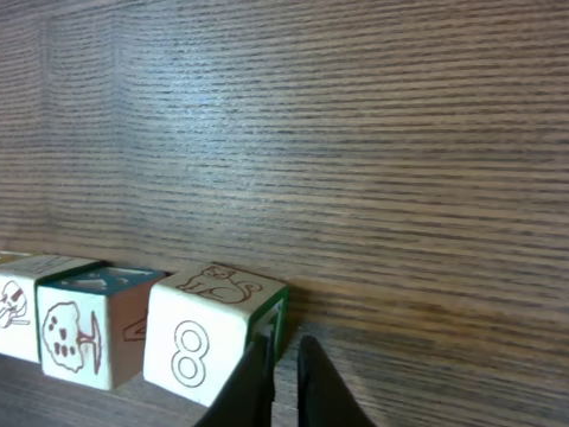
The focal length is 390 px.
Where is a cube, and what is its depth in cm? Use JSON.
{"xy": [93, 303], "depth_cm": 11.3}
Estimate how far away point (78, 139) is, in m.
0.147
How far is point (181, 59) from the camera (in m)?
0.129
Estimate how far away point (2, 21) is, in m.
0.156
